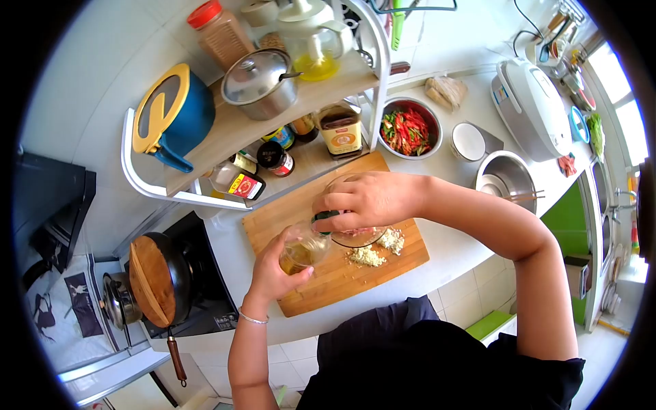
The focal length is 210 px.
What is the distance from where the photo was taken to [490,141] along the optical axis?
1.651 ft

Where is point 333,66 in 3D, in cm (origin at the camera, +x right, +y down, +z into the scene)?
(-0.2, -20.0, 24.2)

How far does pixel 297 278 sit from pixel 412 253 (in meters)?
0.319

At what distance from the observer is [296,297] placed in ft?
1.755

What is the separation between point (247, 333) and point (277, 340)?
31.2 cm

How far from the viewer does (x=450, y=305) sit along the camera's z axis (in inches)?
46.50

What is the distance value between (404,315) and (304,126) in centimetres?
48.1

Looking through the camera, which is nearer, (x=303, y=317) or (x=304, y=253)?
(x=304, y=253)

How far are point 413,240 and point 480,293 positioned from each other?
1224 mm

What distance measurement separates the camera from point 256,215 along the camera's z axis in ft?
1.827

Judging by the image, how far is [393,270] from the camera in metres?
0.515

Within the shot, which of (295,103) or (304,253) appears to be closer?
(295,103)

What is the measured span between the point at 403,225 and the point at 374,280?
0.529 feet

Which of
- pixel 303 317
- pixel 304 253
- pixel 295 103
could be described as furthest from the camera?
pixel 303 317

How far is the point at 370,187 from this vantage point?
0.246 meters

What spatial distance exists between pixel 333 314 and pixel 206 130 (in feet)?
1.702

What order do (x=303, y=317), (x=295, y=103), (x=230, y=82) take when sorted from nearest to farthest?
(x=230, y=82)
(x=295, y=103)
(x=303, y=317)

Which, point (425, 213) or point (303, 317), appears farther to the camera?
point (303, 317)

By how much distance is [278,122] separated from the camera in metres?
0.256

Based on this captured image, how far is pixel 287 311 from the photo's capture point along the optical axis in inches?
21.19

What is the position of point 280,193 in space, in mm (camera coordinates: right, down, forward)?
(-146, -46, 556)

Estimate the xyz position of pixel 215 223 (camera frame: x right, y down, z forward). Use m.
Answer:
(-0.317, 0.036, 0.497)

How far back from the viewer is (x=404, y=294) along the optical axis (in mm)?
520
